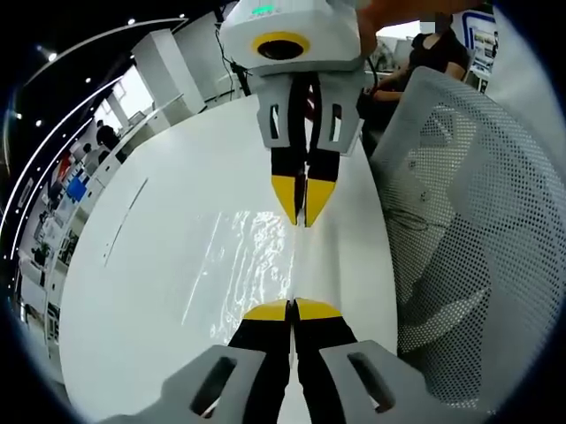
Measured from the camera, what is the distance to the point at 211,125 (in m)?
0.53

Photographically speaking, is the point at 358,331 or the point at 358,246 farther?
the point at 358,246

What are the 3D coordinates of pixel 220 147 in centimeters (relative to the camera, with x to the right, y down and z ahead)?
(-16.0, -15.4, 40.5)

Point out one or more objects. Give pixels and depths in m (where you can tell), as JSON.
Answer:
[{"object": "clear resealable bag", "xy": [252, 261]}, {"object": "white table", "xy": [168, 168], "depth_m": 0.438}, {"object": "white mesh chair", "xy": [478, 230]}, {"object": "seated person", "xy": [436, 49]}]

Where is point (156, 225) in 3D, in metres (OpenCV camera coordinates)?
(-0.256, 0.025, 0.300)

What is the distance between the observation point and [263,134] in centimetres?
13.7

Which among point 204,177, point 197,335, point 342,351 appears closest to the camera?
point 342,351

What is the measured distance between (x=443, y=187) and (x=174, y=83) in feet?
15.61

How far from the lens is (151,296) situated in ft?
0.68

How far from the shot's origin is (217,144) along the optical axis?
0.42 meters

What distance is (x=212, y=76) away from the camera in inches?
129.58

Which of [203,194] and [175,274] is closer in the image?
[175,274]

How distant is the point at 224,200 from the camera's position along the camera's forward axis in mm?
286

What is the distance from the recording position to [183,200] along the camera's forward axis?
0.32m

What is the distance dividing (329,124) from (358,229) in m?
0.13

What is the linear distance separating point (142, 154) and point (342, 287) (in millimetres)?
977

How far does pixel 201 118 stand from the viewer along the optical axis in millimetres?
640

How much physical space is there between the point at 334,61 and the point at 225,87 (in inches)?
188.04
